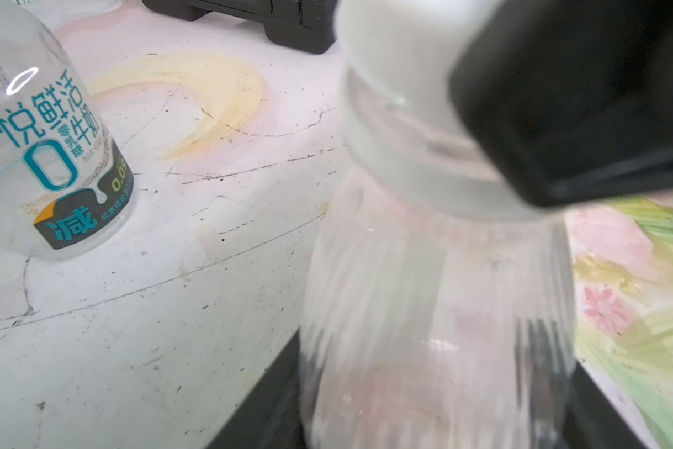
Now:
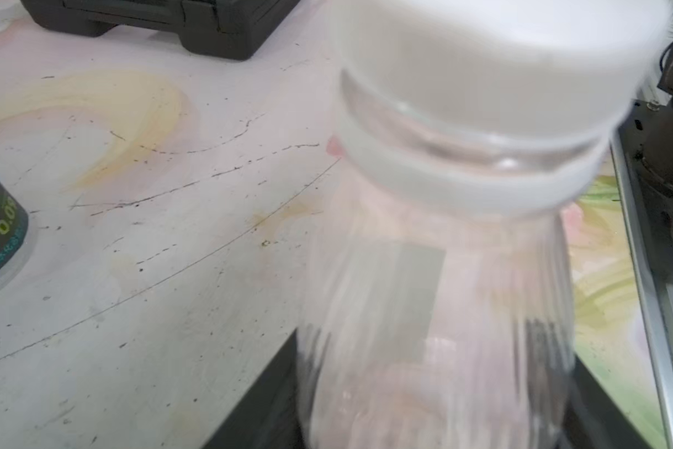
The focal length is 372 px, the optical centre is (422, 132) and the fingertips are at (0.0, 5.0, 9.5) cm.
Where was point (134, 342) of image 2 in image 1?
[215, 306]
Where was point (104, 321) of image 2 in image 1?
[190, 282]
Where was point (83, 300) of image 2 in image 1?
[173, 260]
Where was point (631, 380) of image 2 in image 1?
out of view
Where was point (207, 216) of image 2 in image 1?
[282, 198]
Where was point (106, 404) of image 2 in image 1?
[189, 358]
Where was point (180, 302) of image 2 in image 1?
[255, 275]
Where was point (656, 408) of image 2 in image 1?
out of view
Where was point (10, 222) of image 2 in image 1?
[122, 181]
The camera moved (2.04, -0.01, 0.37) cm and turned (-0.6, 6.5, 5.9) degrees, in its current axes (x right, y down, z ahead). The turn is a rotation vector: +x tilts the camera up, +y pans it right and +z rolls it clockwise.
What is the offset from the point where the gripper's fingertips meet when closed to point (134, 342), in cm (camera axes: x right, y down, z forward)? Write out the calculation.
Match in image 1: (215, 306)
Lens distortion: small
With the camera's turn undone = (215, 306) rotated by (0.6, -6.5, -5.9) degrees = (178, 337)
Shift in x = 178 - 134 = 44 px
Pixels from centre = 178 - 422 = -244 px
Depth = (focal length · move right - pixels from centre · move ahead) / shift = (372 · 2.04 - (-244) · 0.37) / 44 = (758.88 - (-90.28)) / 44 = 849.16 / 44 = 19.3 cm
Right of the camera ≈ -15.0 cm
Down from the camera ≈ 10.2 cm
From the fingertips = (right, down, depth) - fingertips = (-15.0, 10.2, 19.3) - (0.0, 5.0, 9.5) = (-15.0, 5.2, 9.8) cm
If I closed now, would that point be between the fingertips? no
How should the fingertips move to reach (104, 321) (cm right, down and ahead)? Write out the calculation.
Match in image 1: (190, 282)
Lens distortion: small
With the camera's turn undone = (190, 282) rotated by (0.6, -6.5, -5.9) degrees = (146, 316)
Shift in x = 146 - 104 = 42 px
Pixels from centre = 146 - 422 = -276 px
Depth = (focal length · move right - pixels from centre · move ahead) / shift = (372 · 2.04 - (-276) · 0.37) / 42 = (758.88 - (-102.12)) / 42 = 861 / 42 = 20.5 cm
Right of the camera ≈ -17.6 cm
Down from the camera ≈ 9.8 cm
From the fingertips = (right, down, depth) - fingertips = (-17.6, 9.8, 20.5) - (0.0, 5.0, 9.5) = (-17.6, 4.8, 11.0) cm
If I closed now, would that point be between the fingertips? no
